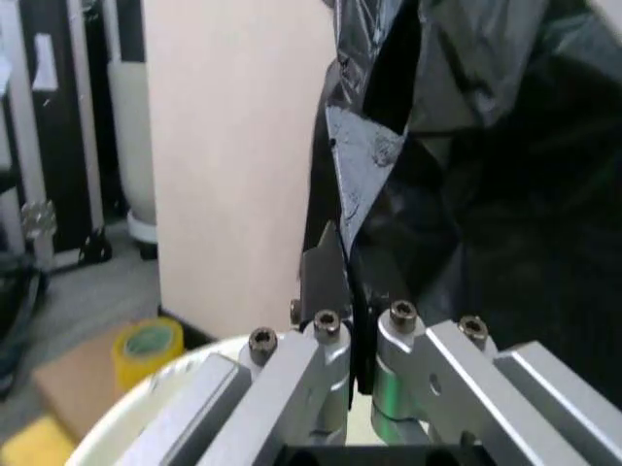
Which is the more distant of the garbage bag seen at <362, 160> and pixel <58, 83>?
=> pixel <58, 83>
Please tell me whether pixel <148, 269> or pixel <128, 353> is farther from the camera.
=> pixel <148, 269>
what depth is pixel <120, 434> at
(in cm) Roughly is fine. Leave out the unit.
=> 23
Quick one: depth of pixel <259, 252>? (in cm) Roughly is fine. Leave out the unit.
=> 57
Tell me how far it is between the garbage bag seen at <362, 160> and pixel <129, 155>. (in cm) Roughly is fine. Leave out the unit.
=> 110
